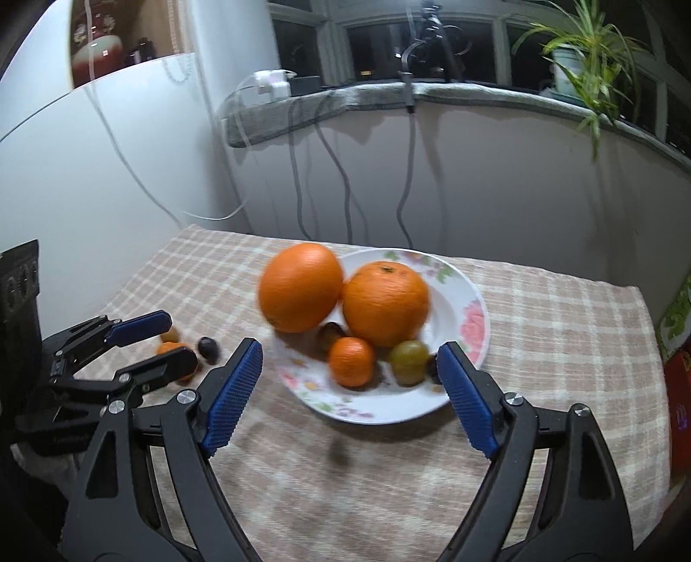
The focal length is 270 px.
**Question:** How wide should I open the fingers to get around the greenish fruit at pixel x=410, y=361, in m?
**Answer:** approximately 0.029 m

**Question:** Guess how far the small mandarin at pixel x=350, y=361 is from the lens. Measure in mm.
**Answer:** approximately 178 mm

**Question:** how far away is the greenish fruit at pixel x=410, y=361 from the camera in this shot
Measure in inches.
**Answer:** approximately 6.9 in

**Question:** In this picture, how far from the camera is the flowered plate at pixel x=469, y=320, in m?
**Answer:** approximately 0.199 m

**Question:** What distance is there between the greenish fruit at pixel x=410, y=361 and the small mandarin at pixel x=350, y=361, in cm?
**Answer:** approximately 4.2 cm

